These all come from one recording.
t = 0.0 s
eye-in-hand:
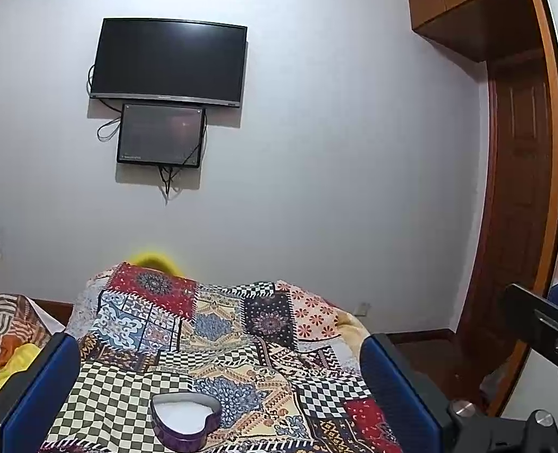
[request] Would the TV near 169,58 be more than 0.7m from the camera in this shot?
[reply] yes
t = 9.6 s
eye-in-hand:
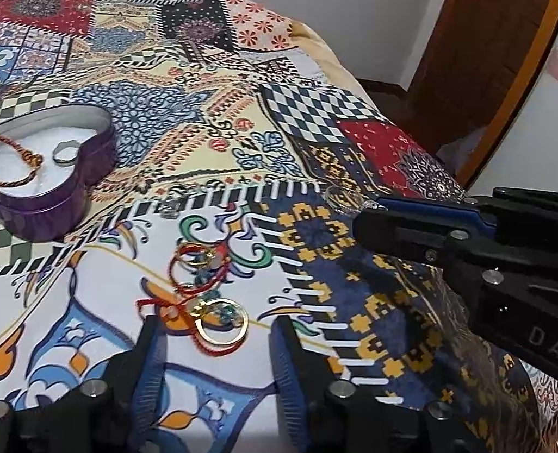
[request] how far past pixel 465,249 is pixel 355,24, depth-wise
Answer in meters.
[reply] roughly 1.49m
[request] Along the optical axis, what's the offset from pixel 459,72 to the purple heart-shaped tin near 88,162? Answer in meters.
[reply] roughly -1.40m
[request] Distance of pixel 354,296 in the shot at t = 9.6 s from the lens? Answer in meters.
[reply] roughly 0.15m
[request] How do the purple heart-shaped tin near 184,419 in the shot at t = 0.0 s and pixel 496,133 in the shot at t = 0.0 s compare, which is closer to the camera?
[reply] the purple heart-shaped tin near 184,419 in the shot at t = 0.0 s
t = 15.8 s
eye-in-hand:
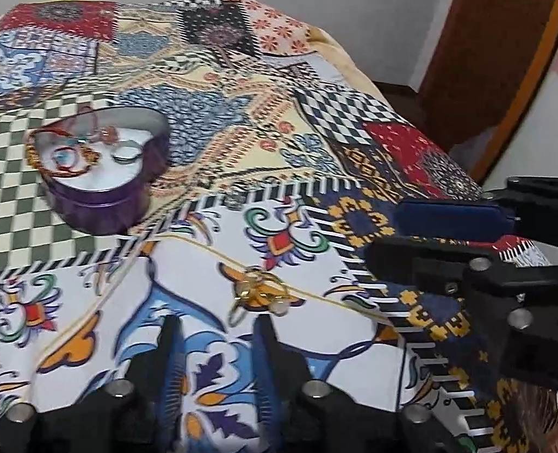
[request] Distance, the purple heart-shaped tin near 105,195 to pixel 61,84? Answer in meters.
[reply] roughly 0.31m
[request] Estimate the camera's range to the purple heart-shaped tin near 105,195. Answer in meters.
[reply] roughly 0.16m
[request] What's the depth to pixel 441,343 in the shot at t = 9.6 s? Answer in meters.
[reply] roughly 0.13m
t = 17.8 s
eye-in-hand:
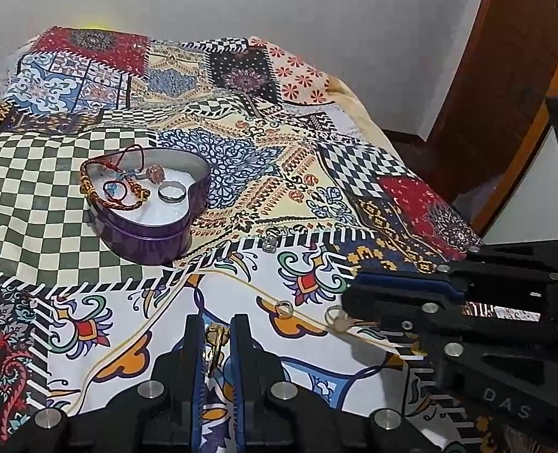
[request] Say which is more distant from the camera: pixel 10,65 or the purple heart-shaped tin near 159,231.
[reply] pixel 10,65
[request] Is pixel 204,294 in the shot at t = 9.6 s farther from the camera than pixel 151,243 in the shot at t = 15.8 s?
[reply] no
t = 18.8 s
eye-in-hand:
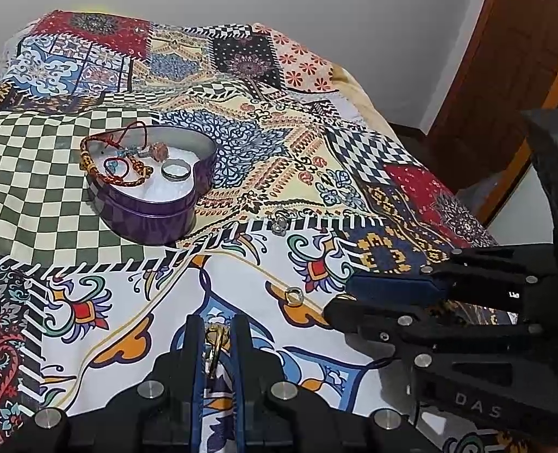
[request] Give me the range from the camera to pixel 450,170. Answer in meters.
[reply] roughly 1.89m
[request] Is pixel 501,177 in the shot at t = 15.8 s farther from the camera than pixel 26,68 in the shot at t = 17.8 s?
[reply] yes
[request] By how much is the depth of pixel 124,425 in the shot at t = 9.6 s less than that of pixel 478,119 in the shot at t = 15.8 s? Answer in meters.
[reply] 1.52m
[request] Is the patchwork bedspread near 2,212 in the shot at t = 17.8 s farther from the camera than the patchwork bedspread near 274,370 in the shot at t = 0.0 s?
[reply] no
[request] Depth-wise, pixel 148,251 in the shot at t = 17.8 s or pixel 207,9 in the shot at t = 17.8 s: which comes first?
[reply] pixel 148,251 in the shot at t = 17.8 s
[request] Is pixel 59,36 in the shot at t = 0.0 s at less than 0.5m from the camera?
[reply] no
